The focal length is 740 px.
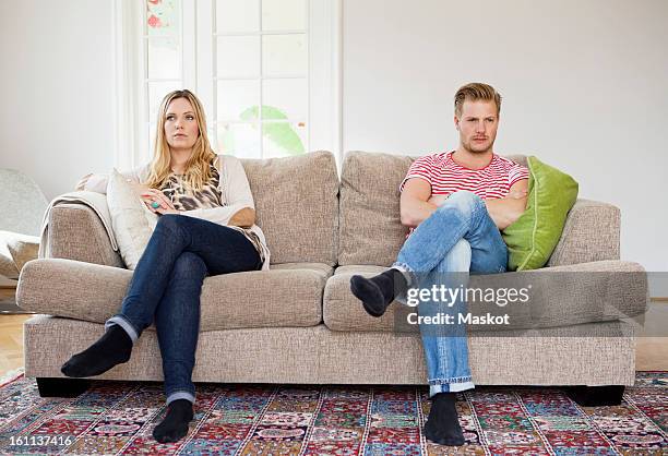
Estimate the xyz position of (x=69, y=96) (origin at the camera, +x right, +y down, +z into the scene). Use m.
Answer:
(-1.65, -0.82, 4.59)

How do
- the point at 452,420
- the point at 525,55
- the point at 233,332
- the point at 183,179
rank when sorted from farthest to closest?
the point at 525,55
the point at 183,179
the point at 233,332
the point at 452,420

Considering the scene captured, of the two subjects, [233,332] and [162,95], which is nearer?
[233,332]

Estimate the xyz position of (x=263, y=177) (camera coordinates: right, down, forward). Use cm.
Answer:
(-30, -21, 310)

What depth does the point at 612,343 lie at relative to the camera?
2.28 m

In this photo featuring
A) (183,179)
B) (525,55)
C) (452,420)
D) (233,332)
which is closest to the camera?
(452,420)

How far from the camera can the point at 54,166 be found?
4.61m

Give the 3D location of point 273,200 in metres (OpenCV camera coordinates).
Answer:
(-0.25, -0.11, 3.04)

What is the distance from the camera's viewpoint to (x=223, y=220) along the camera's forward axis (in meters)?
2.66

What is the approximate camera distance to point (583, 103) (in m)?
4.22

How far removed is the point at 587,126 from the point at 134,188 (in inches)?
106

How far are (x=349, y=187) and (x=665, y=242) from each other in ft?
7.29

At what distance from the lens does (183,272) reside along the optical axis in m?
2.26

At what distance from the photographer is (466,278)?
2205 mm

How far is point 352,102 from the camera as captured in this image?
14.2ft

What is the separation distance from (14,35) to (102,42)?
1.85 feet

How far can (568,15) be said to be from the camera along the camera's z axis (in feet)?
13.7

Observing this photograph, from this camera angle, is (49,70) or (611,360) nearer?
(611,360)

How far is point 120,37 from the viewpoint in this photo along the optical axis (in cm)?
451

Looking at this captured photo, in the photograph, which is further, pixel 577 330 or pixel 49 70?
pixel 49 70

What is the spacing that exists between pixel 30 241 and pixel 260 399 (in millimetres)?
1839

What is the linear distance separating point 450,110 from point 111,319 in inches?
107

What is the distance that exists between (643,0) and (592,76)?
51 centimetres
